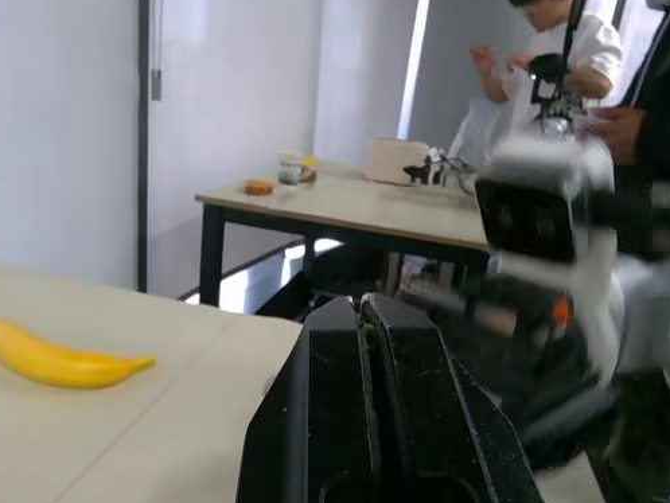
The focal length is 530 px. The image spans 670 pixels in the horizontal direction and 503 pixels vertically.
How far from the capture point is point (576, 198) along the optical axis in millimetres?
197

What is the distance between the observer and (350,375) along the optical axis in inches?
2.68

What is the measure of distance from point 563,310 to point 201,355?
436 millimetres

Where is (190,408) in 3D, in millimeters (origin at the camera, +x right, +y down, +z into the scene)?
(-132, 143, 472)

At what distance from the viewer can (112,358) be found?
49.9 cm

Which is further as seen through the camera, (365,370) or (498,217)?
(498,217)

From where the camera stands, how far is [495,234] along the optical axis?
22.9cm

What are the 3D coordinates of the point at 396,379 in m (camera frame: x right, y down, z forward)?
(0.008, 0.016, 0.067)

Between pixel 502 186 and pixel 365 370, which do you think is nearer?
pixel 365 370

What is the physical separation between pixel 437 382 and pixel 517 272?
0.176 m

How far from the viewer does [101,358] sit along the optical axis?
1.612 feet

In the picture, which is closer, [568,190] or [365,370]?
[365,370]

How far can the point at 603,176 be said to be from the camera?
19.9 centimetres

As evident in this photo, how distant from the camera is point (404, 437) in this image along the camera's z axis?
6.0cm

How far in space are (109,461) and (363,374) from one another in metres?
0.394

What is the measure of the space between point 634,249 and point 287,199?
1286 millimetres

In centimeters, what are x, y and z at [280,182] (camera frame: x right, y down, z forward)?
(-17.5, -22.1, 170.5)

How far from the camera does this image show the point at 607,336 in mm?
226

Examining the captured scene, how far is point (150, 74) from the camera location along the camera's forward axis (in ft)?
4.101

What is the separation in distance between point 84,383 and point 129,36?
3.075 feet
